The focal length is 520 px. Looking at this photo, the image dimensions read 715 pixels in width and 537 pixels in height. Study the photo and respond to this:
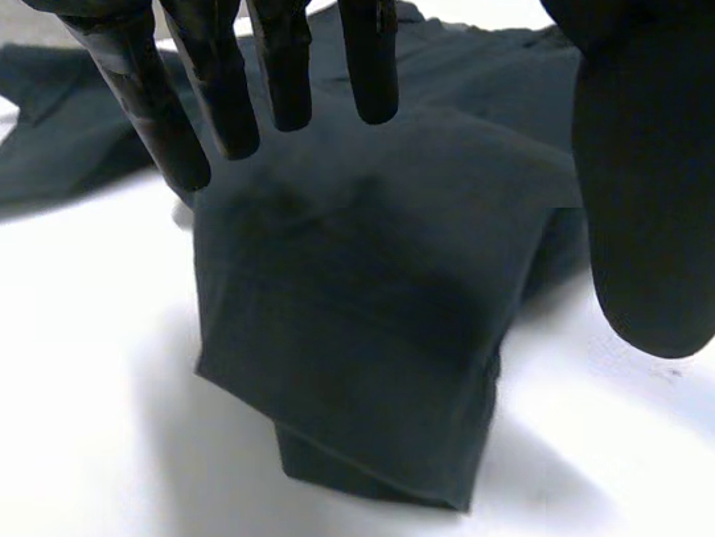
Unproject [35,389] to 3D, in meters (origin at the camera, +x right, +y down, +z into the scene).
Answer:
(-0.134, 0.051, 0.219)

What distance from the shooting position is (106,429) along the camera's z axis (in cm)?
20.5

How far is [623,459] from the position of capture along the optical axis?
18.0 centimetres

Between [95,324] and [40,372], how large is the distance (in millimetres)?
32

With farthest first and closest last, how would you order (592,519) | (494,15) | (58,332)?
1. (494,15)
2. (58,332)
3. (592,519)

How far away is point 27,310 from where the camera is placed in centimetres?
25.3

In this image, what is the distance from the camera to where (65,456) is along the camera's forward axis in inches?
7.74

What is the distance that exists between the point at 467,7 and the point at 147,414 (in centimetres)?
55.5

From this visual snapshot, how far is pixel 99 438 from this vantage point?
202mm

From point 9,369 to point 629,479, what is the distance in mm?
252

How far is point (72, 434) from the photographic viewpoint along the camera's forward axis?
204 mm

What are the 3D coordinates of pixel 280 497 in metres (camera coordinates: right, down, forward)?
(-0.027, 0.081, 0.183)

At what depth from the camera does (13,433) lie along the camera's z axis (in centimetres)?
20.4

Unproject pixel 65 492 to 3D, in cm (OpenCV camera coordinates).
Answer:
(-10.4, 8.0, 18.7)

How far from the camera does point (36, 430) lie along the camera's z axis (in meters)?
0.205

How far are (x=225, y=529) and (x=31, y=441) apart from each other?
87 mm

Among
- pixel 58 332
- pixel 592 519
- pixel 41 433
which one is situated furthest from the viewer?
pixel 58 332

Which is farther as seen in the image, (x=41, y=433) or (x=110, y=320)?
(x=110, y=320)

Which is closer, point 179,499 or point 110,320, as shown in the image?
point 179,499

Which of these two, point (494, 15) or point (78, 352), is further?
point (494, 15)

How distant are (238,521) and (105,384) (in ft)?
0.286

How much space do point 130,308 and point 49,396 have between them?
0.055m

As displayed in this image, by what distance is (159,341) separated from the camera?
23.6 cm
